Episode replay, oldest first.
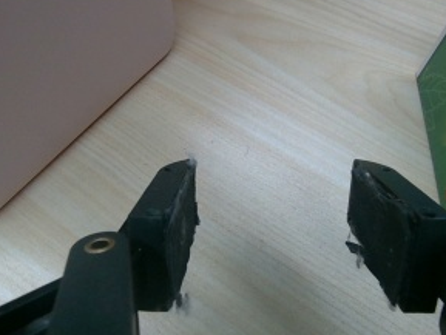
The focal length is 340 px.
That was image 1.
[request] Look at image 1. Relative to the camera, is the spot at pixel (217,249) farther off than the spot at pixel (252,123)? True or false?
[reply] False
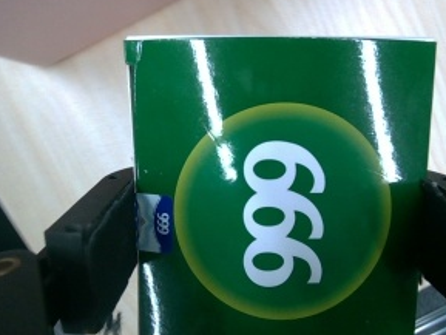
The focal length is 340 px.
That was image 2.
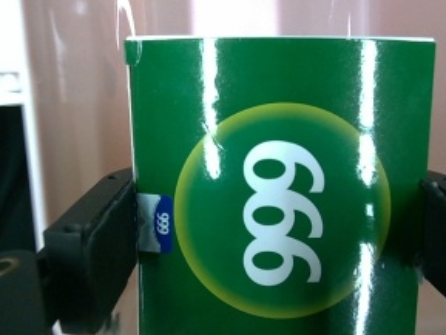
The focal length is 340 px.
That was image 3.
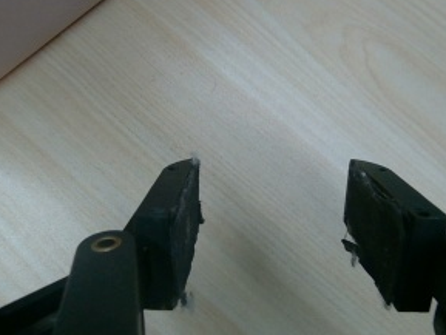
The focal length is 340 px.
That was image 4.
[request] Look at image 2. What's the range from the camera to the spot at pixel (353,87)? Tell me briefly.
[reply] 7.2cm.
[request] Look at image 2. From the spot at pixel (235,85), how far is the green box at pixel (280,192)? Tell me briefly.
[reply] Estimated: 2.6cm.
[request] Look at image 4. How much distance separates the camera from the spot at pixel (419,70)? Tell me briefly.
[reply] 17.2cm.
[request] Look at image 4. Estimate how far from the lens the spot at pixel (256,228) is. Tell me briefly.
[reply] The spot at pixel (256,228) sits about 14.4cm away.
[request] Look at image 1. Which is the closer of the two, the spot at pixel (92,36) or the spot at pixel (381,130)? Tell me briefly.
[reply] the spot at pixel (92,36)
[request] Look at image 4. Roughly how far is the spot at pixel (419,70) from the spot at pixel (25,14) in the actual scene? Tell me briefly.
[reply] About 18.7cm, straight-line.
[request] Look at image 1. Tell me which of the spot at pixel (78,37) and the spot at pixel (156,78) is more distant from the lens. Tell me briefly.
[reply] The spot at pixel (156,78) is deeper.
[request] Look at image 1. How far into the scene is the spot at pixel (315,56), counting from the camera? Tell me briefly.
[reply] 18.2cm or so.
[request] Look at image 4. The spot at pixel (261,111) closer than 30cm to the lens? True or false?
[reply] True
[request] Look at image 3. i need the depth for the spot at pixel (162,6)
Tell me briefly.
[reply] Close to 20.9cm.
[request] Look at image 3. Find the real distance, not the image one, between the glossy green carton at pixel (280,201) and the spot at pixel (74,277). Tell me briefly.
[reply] It comes to 4.4cm.
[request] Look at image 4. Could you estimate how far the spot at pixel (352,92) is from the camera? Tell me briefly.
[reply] The depth is 16.5cm.
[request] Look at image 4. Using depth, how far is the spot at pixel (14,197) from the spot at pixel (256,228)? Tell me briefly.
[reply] Straight line: 9.9cm.
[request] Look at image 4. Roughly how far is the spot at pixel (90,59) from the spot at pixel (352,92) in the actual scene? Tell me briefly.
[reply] About 12.7cm.
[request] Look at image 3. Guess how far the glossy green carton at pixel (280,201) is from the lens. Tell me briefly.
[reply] About 7.6cm.
